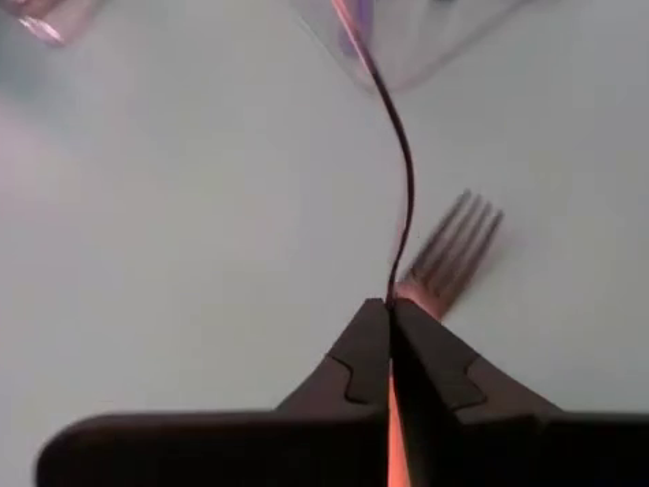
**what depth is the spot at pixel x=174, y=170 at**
30.3 cm

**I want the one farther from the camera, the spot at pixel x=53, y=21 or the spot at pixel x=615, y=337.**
the spot at pixel x=53, y=21

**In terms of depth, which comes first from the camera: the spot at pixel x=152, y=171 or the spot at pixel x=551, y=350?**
the spot at pixel x=551, y=350

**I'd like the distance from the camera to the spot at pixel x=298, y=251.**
23.6 cm

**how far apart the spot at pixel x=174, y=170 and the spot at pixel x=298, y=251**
12.1 cm

